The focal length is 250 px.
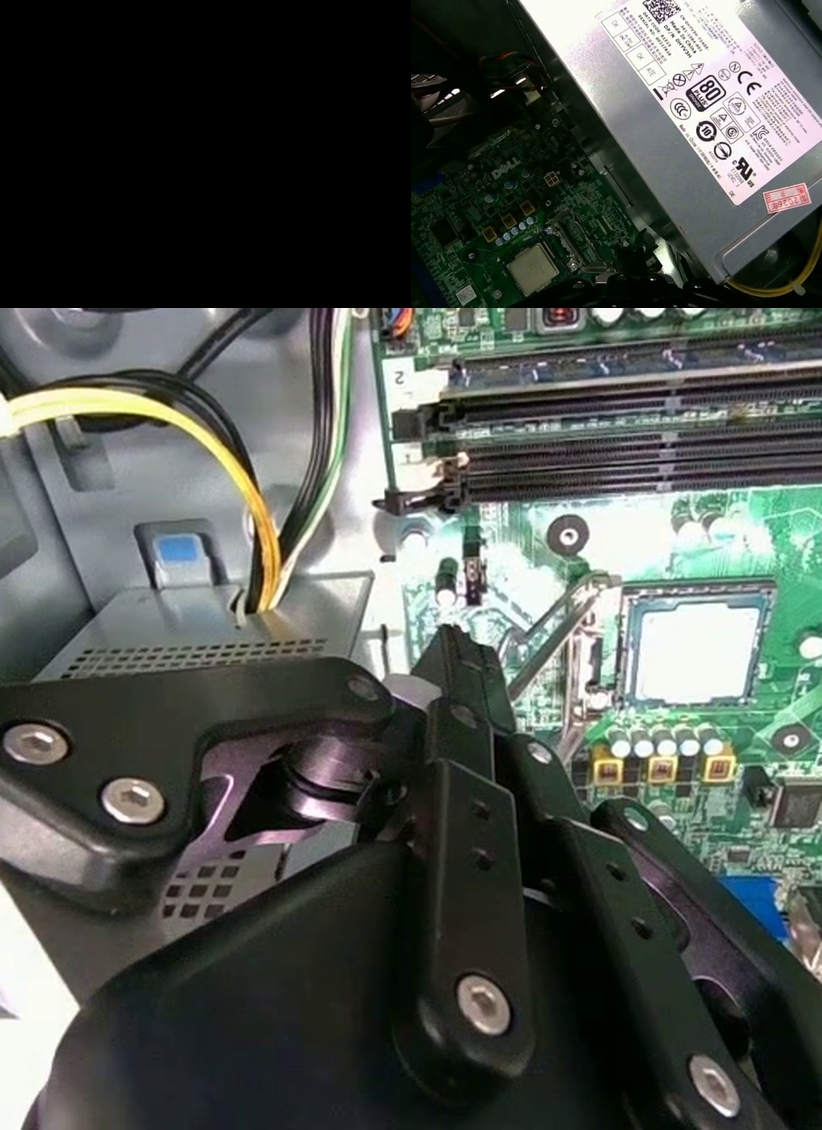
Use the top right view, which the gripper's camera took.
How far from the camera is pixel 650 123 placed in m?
0.083

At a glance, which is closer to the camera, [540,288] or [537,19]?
[537,19]

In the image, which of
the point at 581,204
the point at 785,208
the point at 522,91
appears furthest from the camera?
the point at 581,204

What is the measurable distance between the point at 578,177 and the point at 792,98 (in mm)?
168

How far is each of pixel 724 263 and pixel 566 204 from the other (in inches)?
6.24

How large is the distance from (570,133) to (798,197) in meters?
0.179

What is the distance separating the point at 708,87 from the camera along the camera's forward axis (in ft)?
0.279

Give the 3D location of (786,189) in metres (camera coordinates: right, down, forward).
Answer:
(0.055, 0.011, 0.082)

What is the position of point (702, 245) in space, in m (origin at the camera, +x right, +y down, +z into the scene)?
(0.027, 0.028, 0.079)

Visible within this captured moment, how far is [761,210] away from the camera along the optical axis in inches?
3.17

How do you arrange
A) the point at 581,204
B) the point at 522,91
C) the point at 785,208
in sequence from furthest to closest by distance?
the point at 581,204, the point at 522,91, the point at 785,208

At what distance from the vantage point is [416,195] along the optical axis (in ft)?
0.696

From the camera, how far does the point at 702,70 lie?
8.6 cm

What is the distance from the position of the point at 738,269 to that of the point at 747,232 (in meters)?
0.012

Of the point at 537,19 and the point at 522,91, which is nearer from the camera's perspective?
the point at 537,19

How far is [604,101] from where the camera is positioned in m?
0.084

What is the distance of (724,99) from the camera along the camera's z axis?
0.278 feet

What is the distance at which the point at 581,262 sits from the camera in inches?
8.25

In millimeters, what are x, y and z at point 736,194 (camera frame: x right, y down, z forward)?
(38, 12, 81)

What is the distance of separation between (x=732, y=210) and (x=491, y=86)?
16.9cm

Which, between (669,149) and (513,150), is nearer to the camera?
(669,149)

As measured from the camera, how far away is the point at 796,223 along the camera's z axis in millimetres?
81

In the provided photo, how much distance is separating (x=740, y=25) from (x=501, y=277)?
0.767 ft
